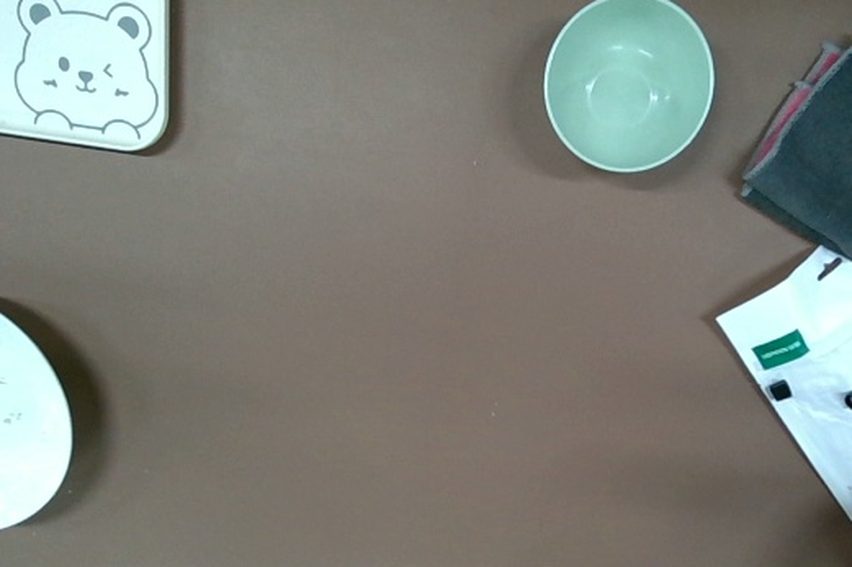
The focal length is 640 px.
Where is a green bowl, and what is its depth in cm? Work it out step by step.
Location: (628, 85)
Edges: (545, 82), (713, 82)
Size in pixels = 713 - 545 = 168 px
Actual size ≈ 12.0 cm
Depth = focal length * actual size / size in pixels = 640 * 12.0 / 168 = 45.7 cm
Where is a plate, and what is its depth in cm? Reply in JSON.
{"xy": [31, 432], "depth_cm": 57.0}
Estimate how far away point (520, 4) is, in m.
0.486
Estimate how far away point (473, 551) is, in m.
0.596
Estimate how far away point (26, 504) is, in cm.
56.7
